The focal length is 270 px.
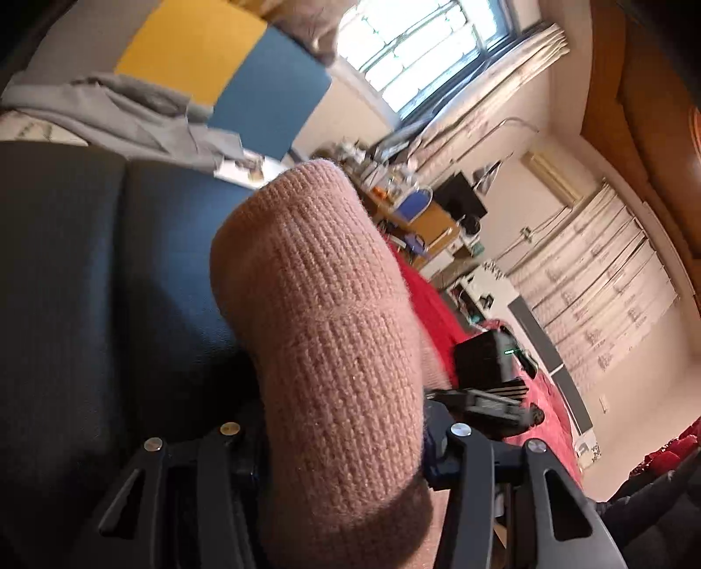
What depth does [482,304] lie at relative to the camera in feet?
8.77

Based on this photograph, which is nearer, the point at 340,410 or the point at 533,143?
the point at 340,410

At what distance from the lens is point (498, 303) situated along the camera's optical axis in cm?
261.4

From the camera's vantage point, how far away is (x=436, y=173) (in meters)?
1.70

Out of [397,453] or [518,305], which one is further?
[518,305]

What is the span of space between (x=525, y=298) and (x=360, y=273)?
10.415 feet

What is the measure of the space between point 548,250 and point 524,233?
0.36m

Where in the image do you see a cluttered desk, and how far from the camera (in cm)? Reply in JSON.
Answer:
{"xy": [416, 215], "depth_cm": 215.1}

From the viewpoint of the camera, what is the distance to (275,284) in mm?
83

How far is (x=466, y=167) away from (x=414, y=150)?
2.764 feet

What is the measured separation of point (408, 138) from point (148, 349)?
178.9cm

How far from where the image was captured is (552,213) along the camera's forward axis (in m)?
2.30

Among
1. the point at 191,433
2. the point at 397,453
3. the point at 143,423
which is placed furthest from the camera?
the point at 191,433

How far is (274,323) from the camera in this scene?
0.08m

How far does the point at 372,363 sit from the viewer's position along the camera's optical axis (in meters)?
0.07

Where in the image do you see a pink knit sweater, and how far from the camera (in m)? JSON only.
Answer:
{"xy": [324, 315], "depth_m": 0.077}

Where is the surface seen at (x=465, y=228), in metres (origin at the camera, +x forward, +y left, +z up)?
(2.438, -1.210, 0.774)

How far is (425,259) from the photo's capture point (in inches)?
87.94

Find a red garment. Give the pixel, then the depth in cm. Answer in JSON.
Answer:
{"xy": [425, 298], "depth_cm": 51.7}

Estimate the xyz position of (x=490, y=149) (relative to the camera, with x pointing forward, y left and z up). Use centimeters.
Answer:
(181.4, -127.4, 137.4)
